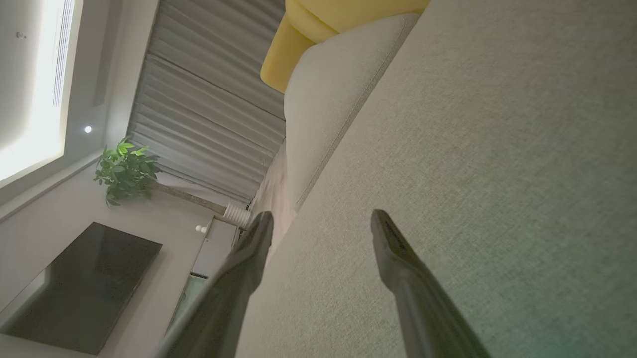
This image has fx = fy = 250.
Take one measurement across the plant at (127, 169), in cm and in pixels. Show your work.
Physical size ≈ 81.4 cm
Endpoints: (115, 205), (135, 146)
Apparent size = √((135 - 115)² + (205 - 146)²) = 62 px
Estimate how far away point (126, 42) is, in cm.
291.6
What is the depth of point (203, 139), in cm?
369.9
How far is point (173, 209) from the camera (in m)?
3.319
